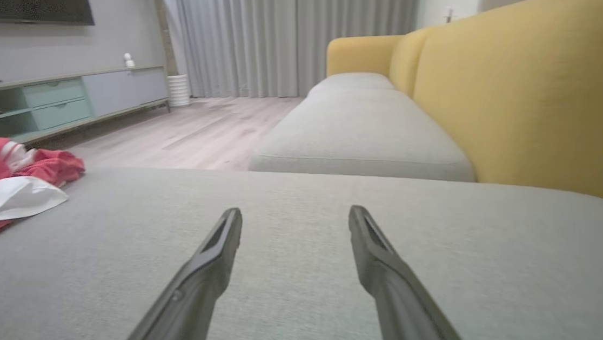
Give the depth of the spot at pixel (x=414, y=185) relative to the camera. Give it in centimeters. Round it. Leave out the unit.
41

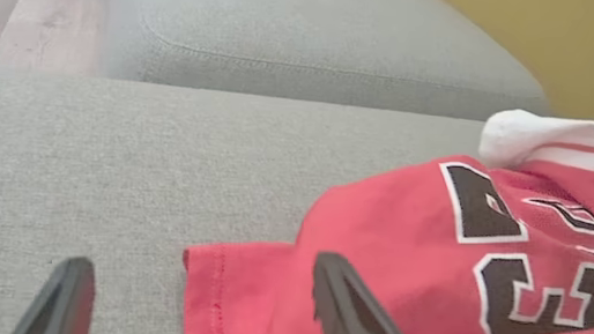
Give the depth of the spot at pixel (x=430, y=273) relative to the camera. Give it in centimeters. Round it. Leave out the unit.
23

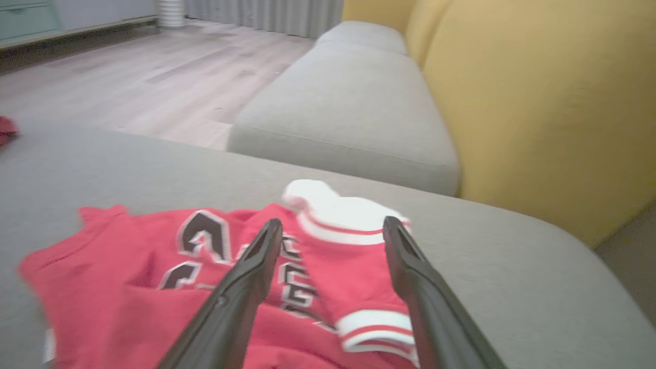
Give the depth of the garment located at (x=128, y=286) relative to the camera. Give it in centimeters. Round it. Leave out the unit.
16

